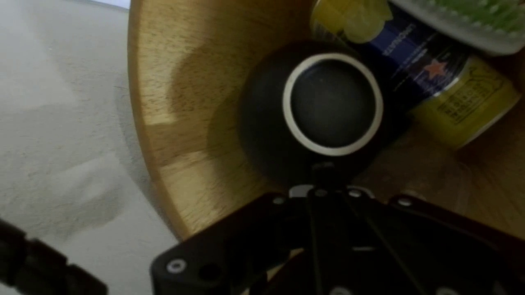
Suppose each object is pasted where the other one was. Is the dark mug at pixel column 318, row 118 now to the right or left of the green bristled brush at pixel column 484, row 23?

Right.

If a spotlight sweeping sideways lit the green bristled brush at pixel column 484, row 23 first and then the dark mug at pixel column 318, row 118, which way was it moving, left or right?

Left.

